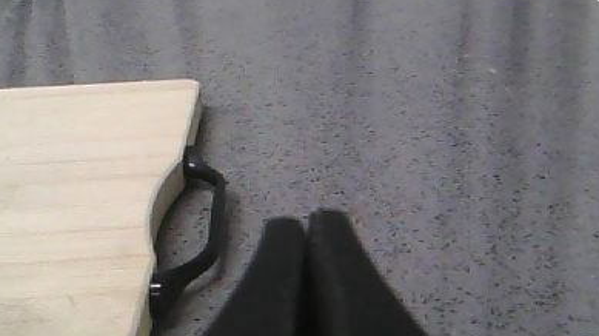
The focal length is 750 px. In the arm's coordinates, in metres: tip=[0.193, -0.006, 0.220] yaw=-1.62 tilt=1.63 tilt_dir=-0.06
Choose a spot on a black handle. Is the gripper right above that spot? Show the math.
Black handle: at (170, 281)
Going straight down, the gripper lands: below the picture
Error right in the picture ≈ -0.057 m
Error up in the picture ≈ 0.128 m
Picture right, in the arm's axes = (cos(yaw), sin(yaw)) = (cos(-1.62), sin(-1.62)) = (-0.049, -0.999)
Picture up, in the arm's axes = (-sin(yaw), cos(yaw)) = (0.999, -0.049)
Move = error right × picture right + error up × picture up = -0.057 × (-0.049, -0.999) + 0.128 × (0.999, -0.049) = (0.131, 0.051) m
Goal = tip + move = (0.193, -0.006) + (0.131, 0.051) = (0.324, 0.045) m
Distance to move = √(0.131² + 0.051²) = 0.141 m
Lined up (within 0.02 m)? 0.141 ≥ 0.02, so no
